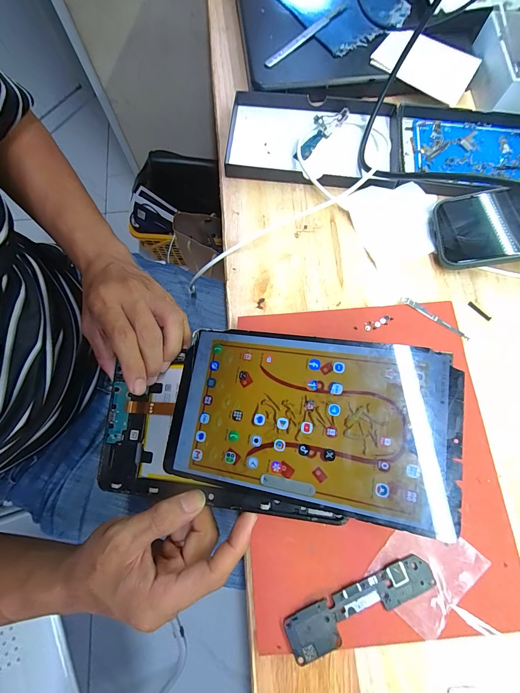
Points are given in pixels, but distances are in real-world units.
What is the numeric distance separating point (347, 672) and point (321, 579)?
6.2cm

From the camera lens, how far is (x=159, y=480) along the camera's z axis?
24.9cm

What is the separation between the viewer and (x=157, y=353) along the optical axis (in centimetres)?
24.5

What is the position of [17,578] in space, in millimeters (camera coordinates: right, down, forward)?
(-188, 180, 232)

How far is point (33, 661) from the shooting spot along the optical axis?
1.452 feet

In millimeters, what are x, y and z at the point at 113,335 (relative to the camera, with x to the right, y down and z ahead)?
(-111, -8, 226)

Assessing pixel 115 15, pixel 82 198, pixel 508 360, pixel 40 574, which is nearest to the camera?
pixel 40 574

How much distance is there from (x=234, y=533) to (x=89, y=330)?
21.5 cm

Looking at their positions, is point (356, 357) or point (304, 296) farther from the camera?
point (304, 296)

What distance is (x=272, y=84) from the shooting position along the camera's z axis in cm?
33.0

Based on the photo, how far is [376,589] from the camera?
21.1cm

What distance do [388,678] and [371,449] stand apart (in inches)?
6.30

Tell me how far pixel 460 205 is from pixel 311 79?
215 mm

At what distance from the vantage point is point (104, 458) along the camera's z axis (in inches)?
10.49

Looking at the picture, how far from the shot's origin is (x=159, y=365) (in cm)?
25.0

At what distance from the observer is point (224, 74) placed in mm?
368

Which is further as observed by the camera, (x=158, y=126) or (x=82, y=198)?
(x=158, y=126)

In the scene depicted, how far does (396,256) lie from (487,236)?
0.07 meters

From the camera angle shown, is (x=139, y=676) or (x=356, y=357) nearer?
(x=356, y=357)

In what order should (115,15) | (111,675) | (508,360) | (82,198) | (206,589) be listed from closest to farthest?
(206,589) < (508,360) < (82,198) < (115,15) < (111,675)

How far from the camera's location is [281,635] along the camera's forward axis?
0.21 metres

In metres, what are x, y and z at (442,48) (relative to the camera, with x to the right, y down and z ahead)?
(0.205, -0.336, 0.337)

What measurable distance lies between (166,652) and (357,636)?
912mm
